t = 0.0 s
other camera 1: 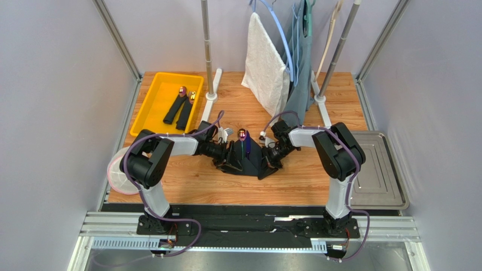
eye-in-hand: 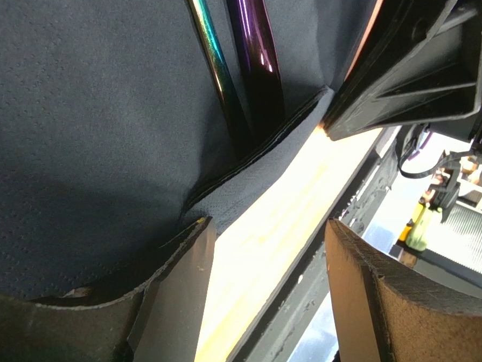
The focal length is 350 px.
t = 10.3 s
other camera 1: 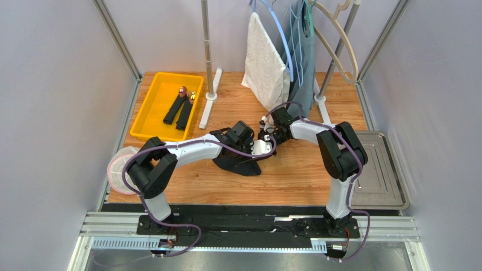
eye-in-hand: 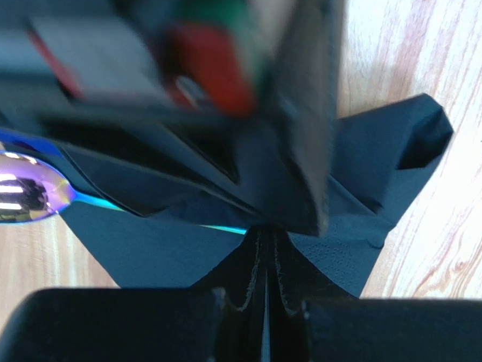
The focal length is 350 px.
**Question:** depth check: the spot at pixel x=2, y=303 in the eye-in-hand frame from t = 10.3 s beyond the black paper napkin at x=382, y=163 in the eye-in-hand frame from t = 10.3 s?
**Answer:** yes

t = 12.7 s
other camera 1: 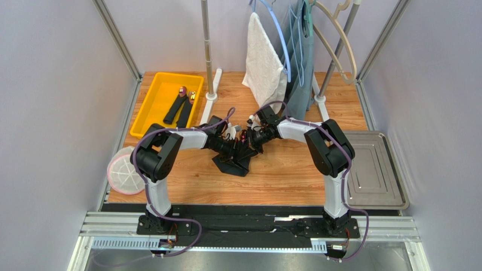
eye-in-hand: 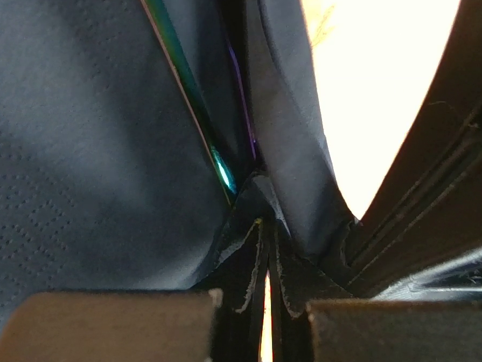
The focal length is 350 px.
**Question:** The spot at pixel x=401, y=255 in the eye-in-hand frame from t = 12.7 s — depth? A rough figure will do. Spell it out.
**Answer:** seven centimetres

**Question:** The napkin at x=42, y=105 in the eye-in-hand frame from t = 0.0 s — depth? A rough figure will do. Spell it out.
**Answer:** eight centimetres

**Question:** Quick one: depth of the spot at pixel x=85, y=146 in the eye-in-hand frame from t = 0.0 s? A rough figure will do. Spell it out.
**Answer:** ten centimetres

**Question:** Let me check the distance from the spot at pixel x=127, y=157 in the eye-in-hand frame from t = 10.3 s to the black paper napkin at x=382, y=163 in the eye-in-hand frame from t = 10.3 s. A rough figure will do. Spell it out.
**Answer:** eleven centimetres

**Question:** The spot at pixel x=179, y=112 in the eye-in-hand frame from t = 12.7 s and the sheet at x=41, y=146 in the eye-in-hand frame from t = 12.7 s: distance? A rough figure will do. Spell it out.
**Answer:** four centimetres

